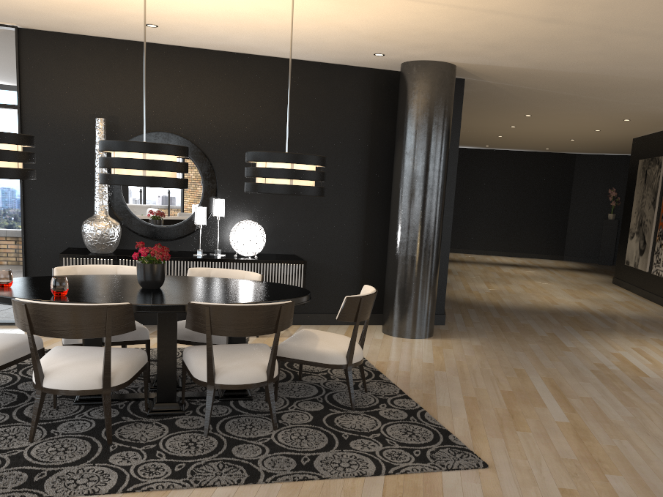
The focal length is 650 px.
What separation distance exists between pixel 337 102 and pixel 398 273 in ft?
6.16

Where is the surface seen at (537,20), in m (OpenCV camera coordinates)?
(1.47, -1.62, 4.75)

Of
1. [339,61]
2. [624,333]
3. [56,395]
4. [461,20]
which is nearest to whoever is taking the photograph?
[56,395]

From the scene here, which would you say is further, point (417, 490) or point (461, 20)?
point (461, 20)

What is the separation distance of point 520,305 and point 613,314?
125cm

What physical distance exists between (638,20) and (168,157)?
3.32 m

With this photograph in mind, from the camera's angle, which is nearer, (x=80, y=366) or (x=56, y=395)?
(x=80, y=366)

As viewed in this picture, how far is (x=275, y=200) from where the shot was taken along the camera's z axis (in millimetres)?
6810

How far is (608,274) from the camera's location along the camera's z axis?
550 inches

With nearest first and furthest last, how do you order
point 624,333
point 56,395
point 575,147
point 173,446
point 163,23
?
point 173,446 → point 56,395 → point 163,23 → point 624,333 → point 575,147

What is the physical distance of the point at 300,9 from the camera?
16.0ft

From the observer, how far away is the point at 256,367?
150 inches

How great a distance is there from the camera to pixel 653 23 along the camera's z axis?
465 centimetres

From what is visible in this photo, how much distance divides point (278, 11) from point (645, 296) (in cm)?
831

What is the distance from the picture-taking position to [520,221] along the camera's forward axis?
55.6 feet

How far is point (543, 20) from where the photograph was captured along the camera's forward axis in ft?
15.6

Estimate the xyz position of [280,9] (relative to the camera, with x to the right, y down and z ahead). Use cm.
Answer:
(-37, -173, 491)

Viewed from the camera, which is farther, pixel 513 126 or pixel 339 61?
pixel 513 126

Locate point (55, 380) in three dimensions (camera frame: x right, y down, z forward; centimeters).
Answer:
(-150, 71, 348)

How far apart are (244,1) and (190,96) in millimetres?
1919

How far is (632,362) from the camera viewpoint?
20.0ft

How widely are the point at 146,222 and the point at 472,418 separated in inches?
150

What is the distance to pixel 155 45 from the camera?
20.9ft
